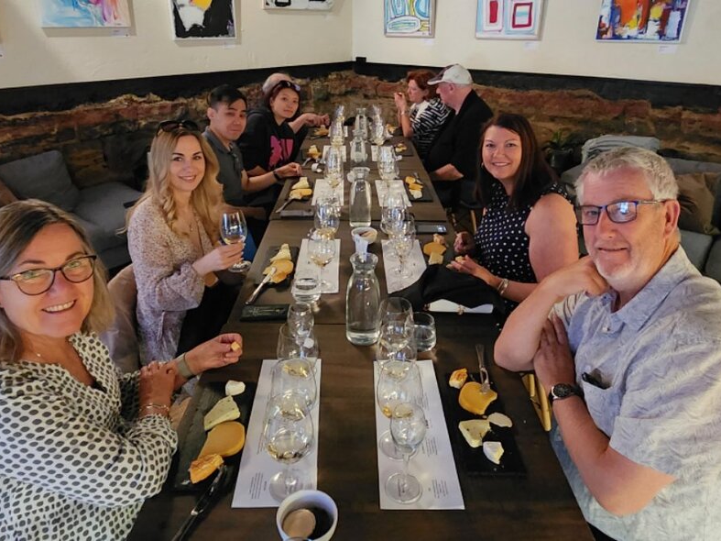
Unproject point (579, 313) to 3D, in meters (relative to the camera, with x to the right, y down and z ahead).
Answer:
(0.61, 0.12, 1.41)

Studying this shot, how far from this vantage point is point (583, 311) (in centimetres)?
140

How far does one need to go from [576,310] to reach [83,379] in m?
1.32

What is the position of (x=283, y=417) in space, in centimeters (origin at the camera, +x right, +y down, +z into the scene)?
(-16, 31, 107)

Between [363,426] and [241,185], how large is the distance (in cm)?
243

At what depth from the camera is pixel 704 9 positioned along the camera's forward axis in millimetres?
3721

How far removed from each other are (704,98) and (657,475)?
3.98m

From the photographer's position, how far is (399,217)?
212 centimetres

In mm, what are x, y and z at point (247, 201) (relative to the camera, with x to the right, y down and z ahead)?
(-779, -477, 3468)

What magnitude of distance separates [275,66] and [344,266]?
4199mm

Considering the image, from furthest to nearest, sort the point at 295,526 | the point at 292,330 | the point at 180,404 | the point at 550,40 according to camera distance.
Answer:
the point at 550,40 → the point at 180,404 → the point at 292,330 → the point at 295,526

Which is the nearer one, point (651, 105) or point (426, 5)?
point (651, 105)

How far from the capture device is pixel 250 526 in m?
0.94

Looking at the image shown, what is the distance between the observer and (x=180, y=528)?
0.94m

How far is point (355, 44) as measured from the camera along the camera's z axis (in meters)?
6.21

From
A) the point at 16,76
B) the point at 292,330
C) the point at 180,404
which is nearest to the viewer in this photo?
the point at 292,330

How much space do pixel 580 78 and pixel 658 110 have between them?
0.72 m

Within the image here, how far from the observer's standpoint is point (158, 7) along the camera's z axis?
4.26 meters

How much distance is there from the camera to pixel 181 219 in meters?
2.17

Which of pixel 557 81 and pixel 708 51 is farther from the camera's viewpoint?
pixel 557 81

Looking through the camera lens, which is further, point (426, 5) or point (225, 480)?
point (426, 5)

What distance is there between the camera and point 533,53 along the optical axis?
4739 mm

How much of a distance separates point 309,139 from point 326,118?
0.83 m
